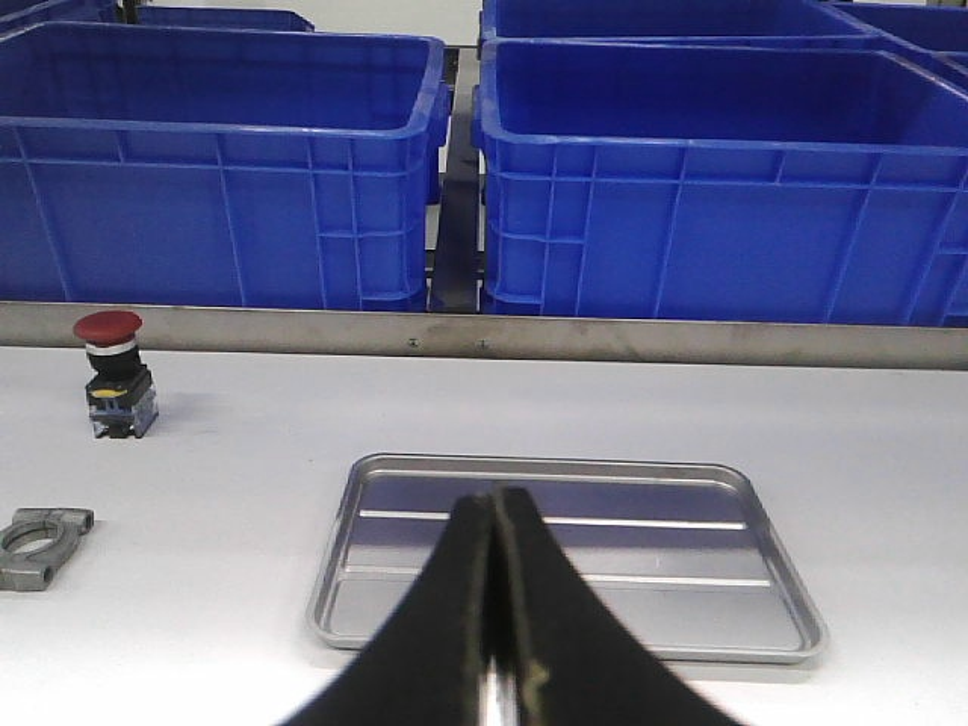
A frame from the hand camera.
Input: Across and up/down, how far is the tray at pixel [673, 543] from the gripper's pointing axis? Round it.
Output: Right by 10 cm, down by 17 cm.
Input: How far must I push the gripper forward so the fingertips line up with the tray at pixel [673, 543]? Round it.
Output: About 24 cm.
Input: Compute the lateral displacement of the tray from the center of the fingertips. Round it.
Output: Right by 10 cm.
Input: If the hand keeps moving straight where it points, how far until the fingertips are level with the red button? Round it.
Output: About 33 cm.
